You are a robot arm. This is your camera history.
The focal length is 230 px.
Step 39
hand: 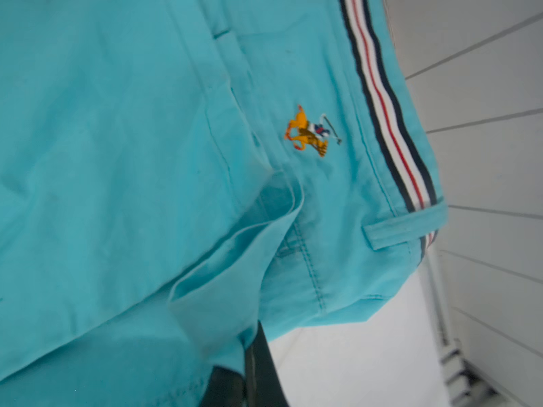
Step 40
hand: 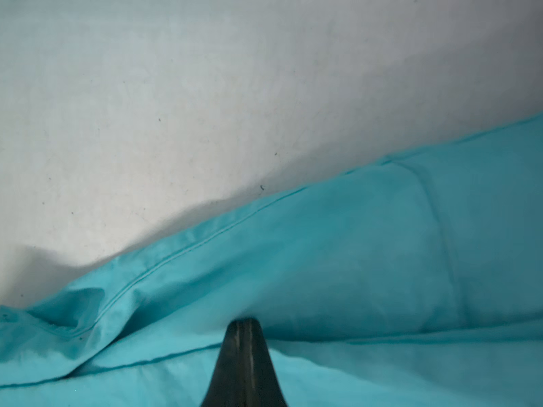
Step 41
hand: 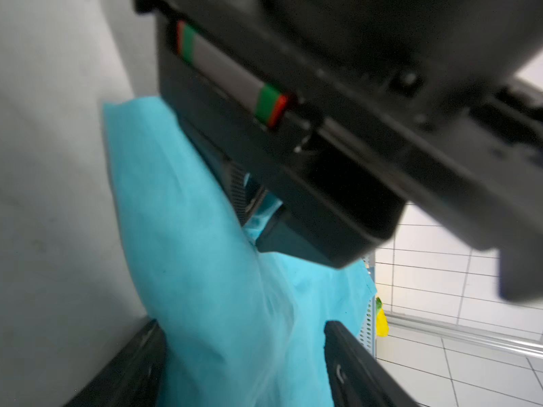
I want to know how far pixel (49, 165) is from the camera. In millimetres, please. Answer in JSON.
{"result_mm": 55}
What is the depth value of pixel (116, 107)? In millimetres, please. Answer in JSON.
{"result_mm": 68}
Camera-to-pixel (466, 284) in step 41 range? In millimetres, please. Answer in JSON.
{"result_mm": 672}
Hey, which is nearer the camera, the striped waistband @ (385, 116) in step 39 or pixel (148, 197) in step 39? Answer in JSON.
{"result": "pixel (148, 197) in step 39"}
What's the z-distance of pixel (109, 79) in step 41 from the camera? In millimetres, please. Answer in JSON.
{"result_mm": 69}
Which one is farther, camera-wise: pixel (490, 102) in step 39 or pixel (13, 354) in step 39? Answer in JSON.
{"result": "pixel (490, 102) in step 39"}
